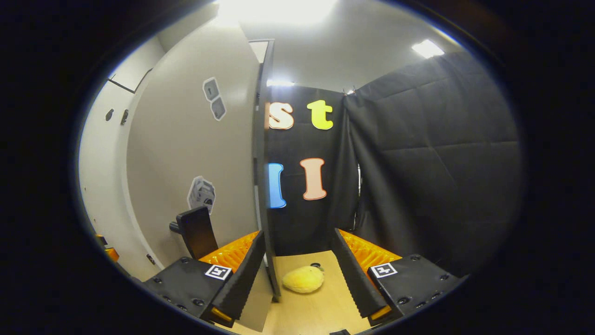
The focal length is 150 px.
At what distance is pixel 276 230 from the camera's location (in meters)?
0.892

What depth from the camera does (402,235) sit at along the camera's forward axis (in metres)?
0.569

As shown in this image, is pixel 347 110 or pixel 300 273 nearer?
pixel 300 273

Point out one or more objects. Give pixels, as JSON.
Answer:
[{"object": "wooden floor", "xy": [320, 311]}]

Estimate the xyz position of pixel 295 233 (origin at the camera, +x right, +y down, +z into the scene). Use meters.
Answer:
(-0.016, 0.485, 0.938)

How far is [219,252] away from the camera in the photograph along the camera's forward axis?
90mm

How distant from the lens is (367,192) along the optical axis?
903 millimetres

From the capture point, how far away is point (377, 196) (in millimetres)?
795

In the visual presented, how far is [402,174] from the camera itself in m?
0.621

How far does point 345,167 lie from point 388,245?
672mm

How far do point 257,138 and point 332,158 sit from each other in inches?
32.88

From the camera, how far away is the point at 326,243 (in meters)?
1.016

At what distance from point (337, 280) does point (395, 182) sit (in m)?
0.645

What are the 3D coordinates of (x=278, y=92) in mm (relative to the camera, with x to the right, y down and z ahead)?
(-147, -650, 949)

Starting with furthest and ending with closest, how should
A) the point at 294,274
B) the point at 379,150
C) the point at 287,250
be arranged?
1. the point at 287,250
2. the point at 379,150
3. the point at 294,274

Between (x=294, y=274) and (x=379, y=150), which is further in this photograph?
(x=379, y=150)

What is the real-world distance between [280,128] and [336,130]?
0.434 m

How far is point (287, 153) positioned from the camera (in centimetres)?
94.4
